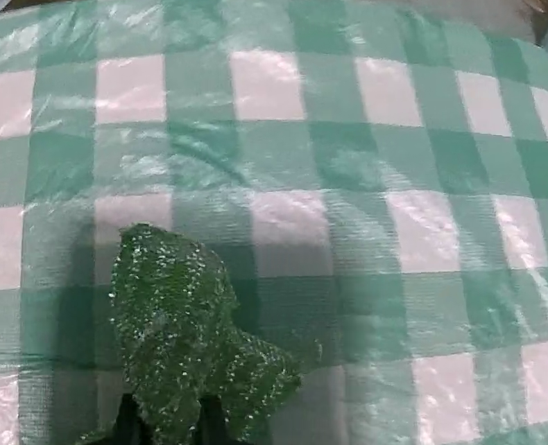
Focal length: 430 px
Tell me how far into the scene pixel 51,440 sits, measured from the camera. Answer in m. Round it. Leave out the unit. 0.12
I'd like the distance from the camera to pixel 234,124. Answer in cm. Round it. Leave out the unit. 18
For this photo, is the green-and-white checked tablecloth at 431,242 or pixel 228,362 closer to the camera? pixel 228,362
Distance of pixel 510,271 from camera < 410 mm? yes
